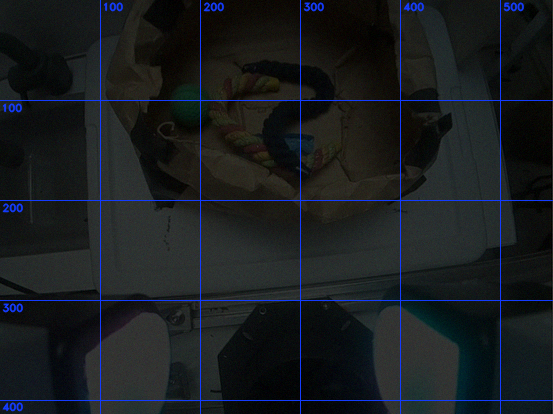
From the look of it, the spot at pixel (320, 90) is 281mm from the camera.
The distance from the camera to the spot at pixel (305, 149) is 268mm.
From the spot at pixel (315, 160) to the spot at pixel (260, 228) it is 87mm.
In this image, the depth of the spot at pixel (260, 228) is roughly 294mm.
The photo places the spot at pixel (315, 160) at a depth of 269mm.
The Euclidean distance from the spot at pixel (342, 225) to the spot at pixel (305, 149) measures 89mm.
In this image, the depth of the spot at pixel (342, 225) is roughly 295mm.
